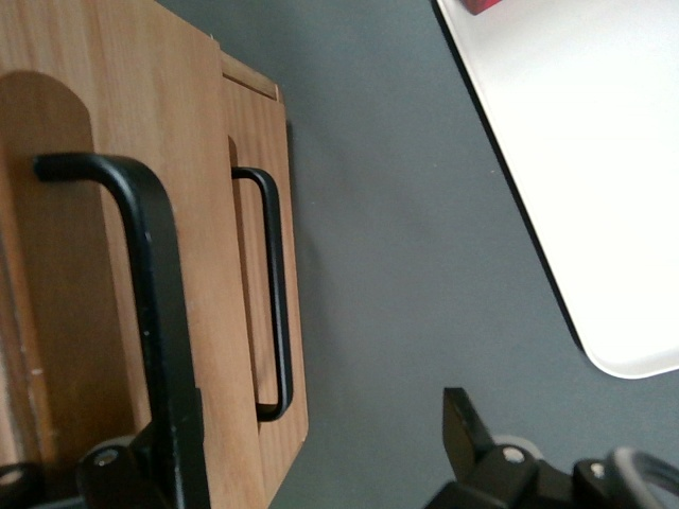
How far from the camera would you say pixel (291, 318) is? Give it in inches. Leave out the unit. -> 14.7
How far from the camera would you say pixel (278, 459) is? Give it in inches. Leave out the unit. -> 13.2
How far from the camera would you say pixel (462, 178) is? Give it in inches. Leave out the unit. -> 13.6
